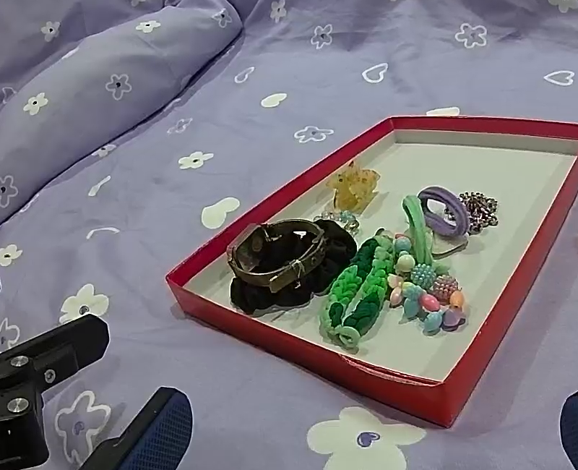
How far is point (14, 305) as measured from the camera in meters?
0.375

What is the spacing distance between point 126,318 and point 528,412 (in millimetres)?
258

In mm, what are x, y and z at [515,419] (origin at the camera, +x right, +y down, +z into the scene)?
(89, 75, 151)

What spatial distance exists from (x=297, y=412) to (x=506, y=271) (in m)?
0.144

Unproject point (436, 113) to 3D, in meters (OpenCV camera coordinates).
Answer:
(0.159, -0.138, 0.462)

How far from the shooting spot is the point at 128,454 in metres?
0.083

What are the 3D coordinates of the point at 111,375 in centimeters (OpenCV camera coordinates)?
(-9.6, 7.1, 21.4)

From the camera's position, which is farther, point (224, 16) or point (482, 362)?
point (224, 16)

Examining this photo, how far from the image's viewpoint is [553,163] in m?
0.315

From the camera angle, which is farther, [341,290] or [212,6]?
[212,6]

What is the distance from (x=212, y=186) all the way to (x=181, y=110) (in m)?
0.312

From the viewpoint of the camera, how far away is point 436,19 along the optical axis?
1.756 ft

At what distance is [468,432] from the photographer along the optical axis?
0.151m

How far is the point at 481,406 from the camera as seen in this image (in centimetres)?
16.4

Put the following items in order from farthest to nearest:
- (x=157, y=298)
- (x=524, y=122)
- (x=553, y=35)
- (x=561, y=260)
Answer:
(x=553, y=35)
(x=524, y=122)
(x=157, y=298)
(x=561, y=260)

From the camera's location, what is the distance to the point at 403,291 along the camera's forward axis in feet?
0.749

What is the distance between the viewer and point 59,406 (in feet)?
0.678

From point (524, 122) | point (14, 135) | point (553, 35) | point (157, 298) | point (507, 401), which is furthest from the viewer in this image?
point (14, 135)

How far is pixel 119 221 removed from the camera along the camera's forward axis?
44.5cm

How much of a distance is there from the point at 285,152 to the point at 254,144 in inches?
2.25

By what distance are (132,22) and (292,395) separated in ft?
2.561

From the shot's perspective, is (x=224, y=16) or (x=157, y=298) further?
(x=224, y=16)

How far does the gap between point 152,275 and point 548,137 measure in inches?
13.80
